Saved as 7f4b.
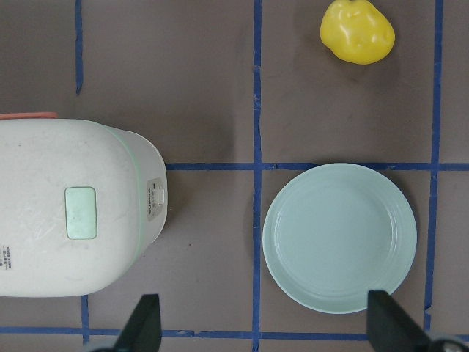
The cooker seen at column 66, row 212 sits 11.4 in from the camera.
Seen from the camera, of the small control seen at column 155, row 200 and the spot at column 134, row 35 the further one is the spot at column 134, row 35.
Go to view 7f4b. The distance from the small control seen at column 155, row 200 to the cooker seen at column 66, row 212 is 4.1 in.
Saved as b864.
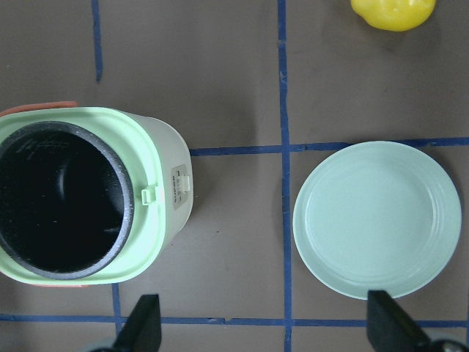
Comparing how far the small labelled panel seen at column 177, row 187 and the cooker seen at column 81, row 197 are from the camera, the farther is the cooker.
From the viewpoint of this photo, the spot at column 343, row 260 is 17.4 in away.
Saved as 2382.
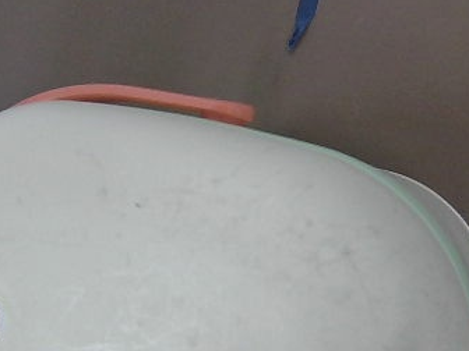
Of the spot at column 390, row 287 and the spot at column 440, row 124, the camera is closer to the spot at column 390, row 287.
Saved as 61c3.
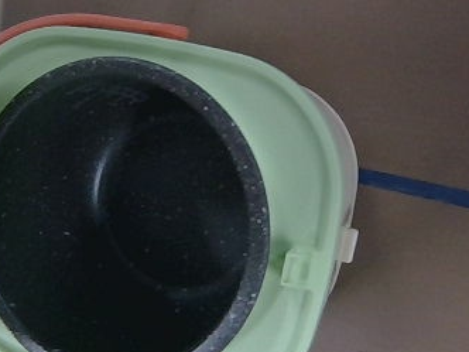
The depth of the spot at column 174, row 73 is 10.1 in.
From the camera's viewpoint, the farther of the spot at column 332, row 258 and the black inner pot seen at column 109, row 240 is the black inner pot seen at column 109, row 240.
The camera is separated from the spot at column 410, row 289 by 16.1 in.
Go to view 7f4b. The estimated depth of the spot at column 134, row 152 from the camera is 13.0 in.
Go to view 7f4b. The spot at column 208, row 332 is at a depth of 19.1 in.
